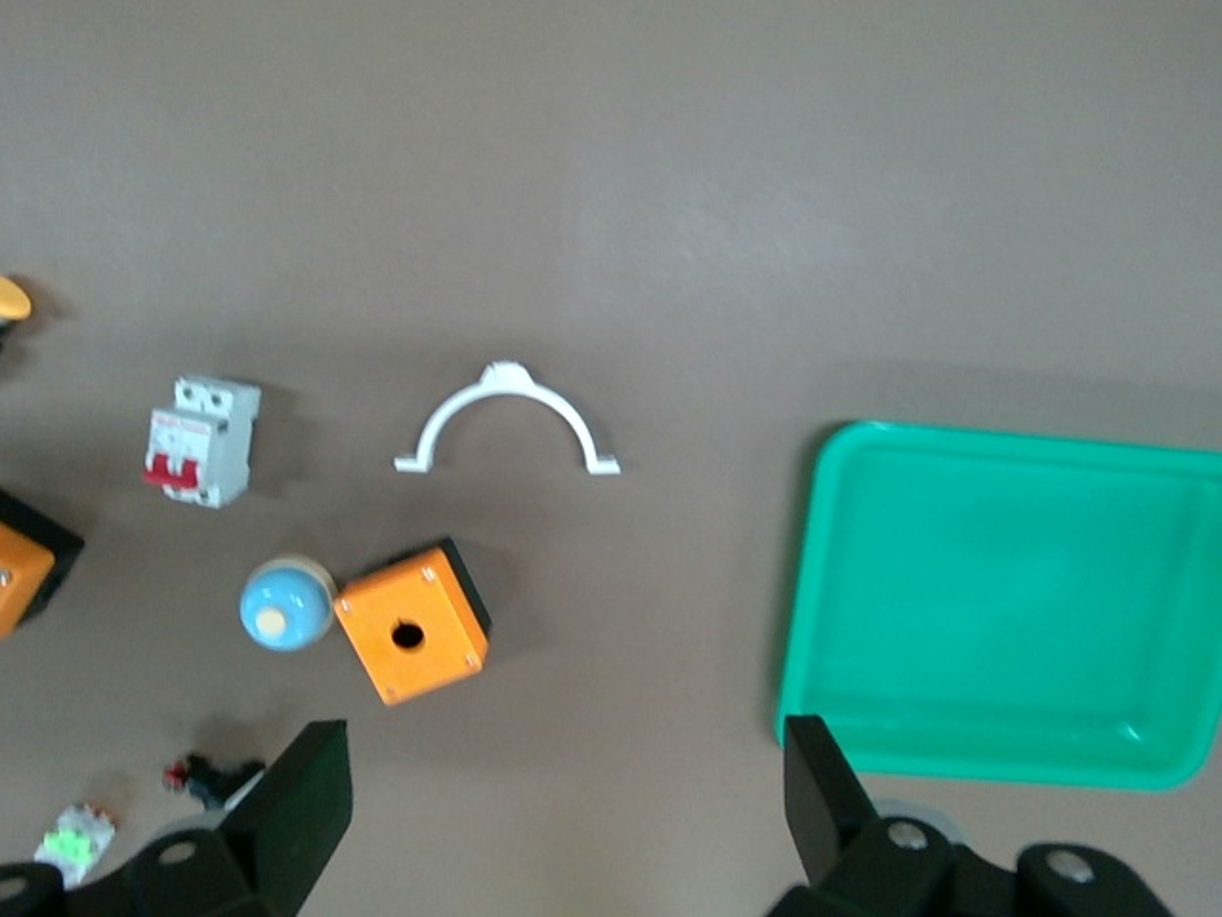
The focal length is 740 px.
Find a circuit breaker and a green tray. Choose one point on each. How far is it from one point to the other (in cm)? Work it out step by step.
Circuit breaker: at (197, 459), depth ≈ 45.0 cm
Green tray: at (1007, 610), depth ≈ 55.4 cm
Offset in the image plane ≈ 56.3 cm
Depth offset = 55.4 − 45.0 = 10.4 cm
Distance = √(offset in the image plane² + depth offset²) = √(56.3² + 10.4²) = 57.3 cm
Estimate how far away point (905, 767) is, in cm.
55.2
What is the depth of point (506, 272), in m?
0.492
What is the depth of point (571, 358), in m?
0.506
